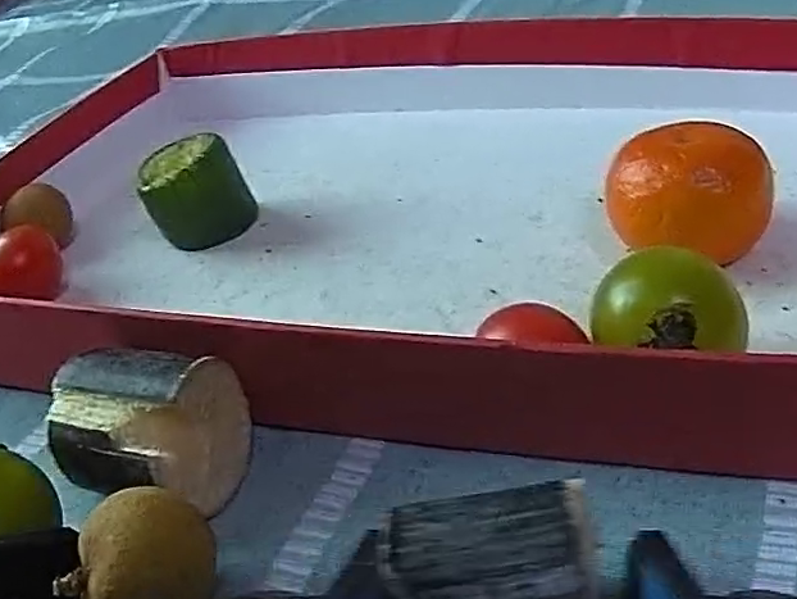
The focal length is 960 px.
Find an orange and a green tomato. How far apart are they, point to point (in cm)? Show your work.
Orange: at (691, 185), depth ~ 24.2 cm
Green tomato: at (663, 295), depth ~ 19.4 cm
Difference across the image ~ 3.3 cm
Depth difference = 24.2 - 19.4 = 4.8 cm
Straight-line distance = sqrt(difference across the image**2 + depth difference**2) = sqrt(3.3**2 + 4.8**2) = 5.8 cm
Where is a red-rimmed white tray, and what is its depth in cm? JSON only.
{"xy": [420, 167], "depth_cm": 32.4}
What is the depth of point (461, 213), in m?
0.294
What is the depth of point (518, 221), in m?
0.286
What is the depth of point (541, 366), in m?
0.182
